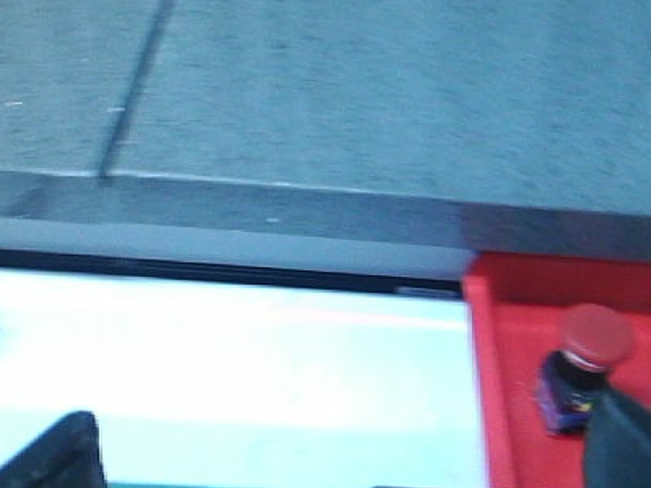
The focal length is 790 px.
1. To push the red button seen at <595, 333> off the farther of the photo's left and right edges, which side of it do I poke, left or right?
Right.
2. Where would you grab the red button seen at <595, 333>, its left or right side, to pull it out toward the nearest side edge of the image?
Right.
